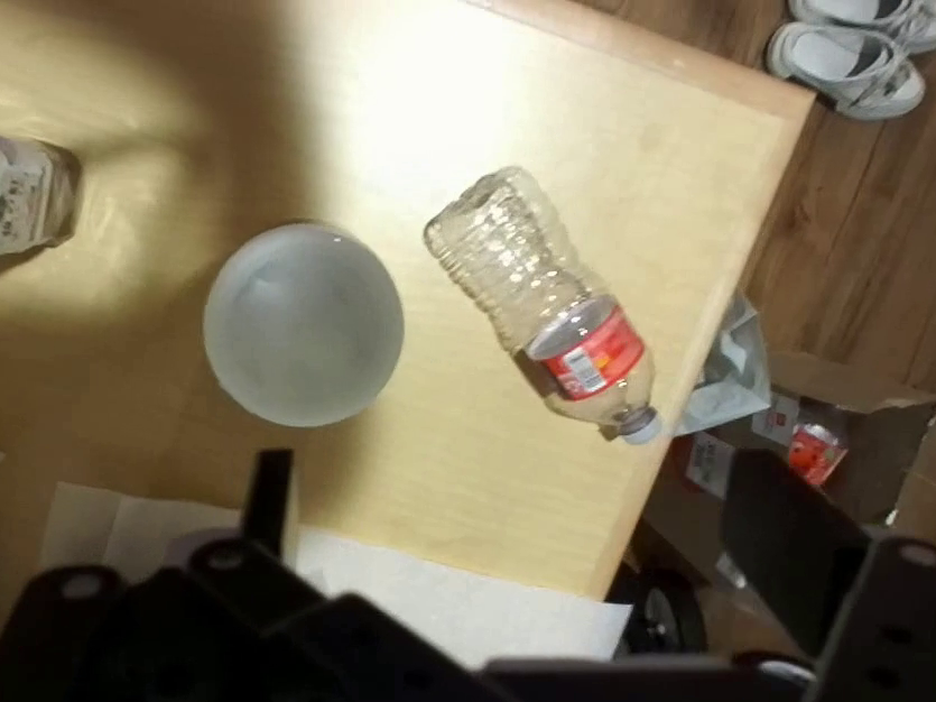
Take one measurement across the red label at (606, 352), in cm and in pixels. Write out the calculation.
Actual size ≈ 6.0 cm
Edge pixels: (560, 386), (635, 331)
Size in the image = sqrt((635 - 560)^2 + (386 - 331)^2) = 93 px
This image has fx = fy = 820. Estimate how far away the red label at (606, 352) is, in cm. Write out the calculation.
Depth = focal length * actual size / size in the image = 820 * 6.0 / 93 = 52.9 cm
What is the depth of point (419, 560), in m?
0.603
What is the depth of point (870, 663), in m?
0.088
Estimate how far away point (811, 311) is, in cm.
138.9
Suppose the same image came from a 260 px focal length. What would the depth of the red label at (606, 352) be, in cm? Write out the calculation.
Depth = focal length * actual size / size in the image = 260 * 6.0 / 93 = 16.8 cm
